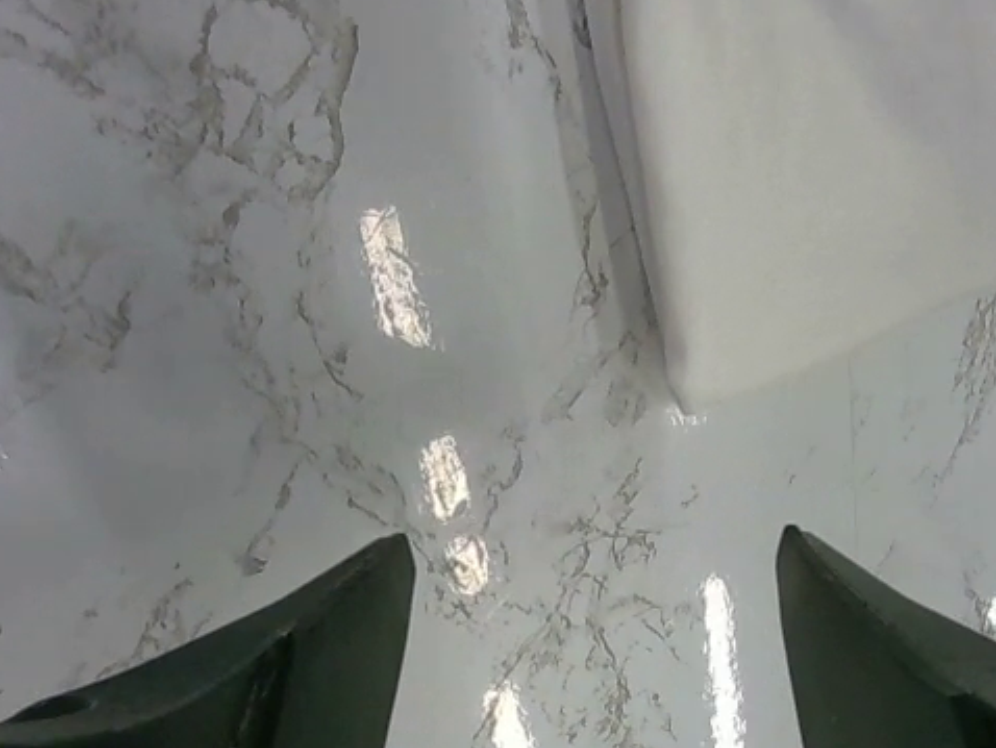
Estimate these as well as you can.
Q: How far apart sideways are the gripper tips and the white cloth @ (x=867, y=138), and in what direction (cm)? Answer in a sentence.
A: The TCP must translate sideways to align with the white cloth @ (x=867, y=138), by 7.1 centimeters to the right.
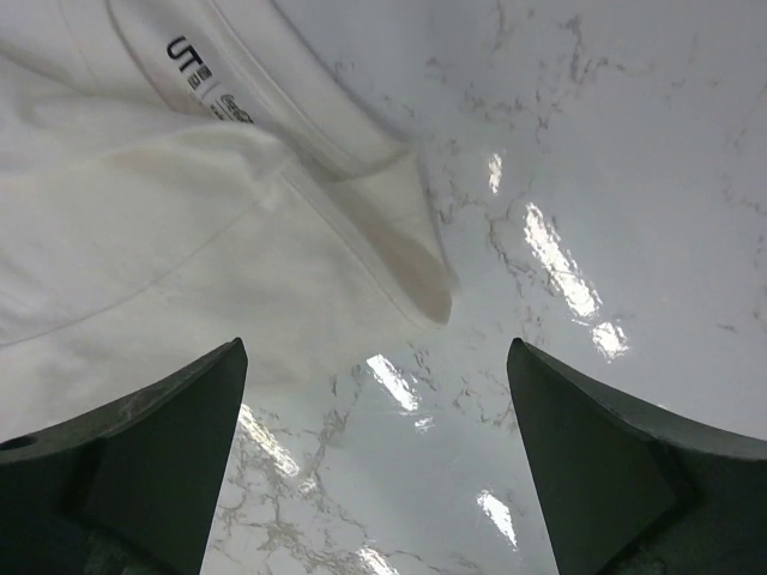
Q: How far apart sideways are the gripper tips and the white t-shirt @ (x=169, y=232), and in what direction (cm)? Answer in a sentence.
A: The TCP must translate sideways to align with the white t-shirt @ (x=169, y=232), by 10.2 centimeters to the left.
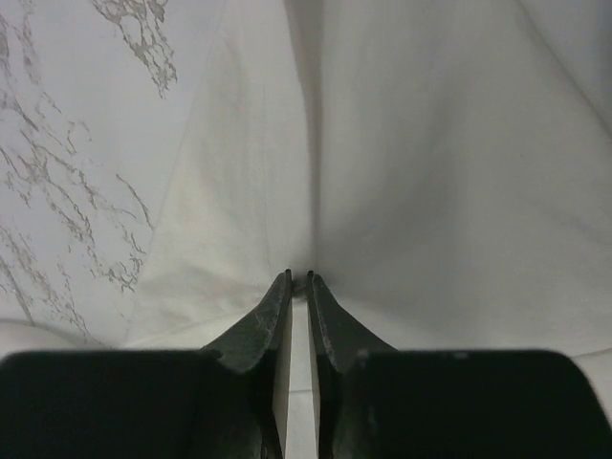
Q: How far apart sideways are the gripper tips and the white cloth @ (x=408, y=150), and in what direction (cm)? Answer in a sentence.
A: The TCP must translate sideways to align with the white cloth @ (x=408, y=150), by 3.8 centimeters to the right.
